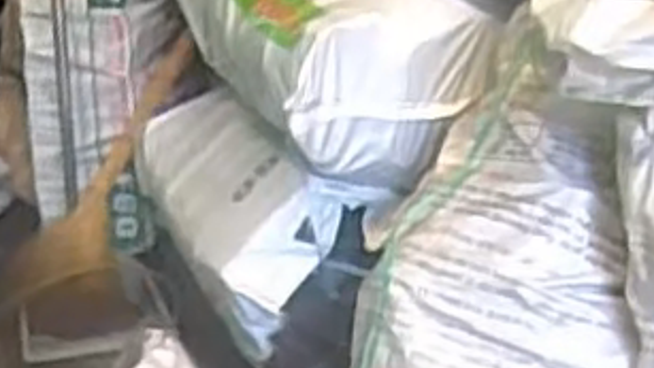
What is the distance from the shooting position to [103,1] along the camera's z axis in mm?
2605

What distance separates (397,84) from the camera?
1671 millimetres

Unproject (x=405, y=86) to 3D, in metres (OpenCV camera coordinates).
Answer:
(0.104, -0.129, 1.677)

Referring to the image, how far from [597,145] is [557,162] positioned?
48mm

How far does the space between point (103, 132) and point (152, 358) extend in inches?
49.27

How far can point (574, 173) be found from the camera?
4.500 ft

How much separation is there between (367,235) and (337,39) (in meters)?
0.292

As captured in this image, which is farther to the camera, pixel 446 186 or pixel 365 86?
pixel 365 86

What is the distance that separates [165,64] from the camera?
8.526ft

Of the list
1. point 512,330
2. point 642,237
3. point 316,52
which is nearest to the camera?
point 642,237

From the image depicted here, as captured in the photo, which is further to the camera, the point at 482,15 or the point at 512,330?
the point at 482,15

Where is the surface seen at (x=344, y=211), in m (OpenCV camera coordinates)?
(0.023, 0.037, 1.729)

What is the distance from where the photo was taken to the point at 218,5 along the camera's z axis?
2.052 metres

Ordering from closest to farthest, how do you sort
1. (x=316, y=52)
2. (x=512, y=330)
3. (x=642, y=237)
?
(x=642, y=237), (x=512, y=330), (x=316, y=52)

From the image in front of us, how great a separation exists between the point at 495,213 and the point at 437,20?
363 mm

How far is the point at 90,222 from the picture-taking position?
2398 mm

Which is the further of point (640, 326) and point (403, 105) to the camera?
point (403, 105)

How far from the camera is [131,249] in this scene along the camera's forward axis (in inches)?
100.93

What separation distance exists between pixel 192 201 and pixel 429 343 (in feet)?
2.460

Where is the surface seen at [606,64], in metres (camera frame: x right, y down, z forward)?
(0.268, -0.115, 1.224)

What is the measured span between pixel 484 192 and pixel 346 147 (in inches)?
11.91

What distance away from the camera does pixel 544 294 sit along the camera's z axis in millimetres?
1343

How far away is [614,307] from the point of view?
1.304m
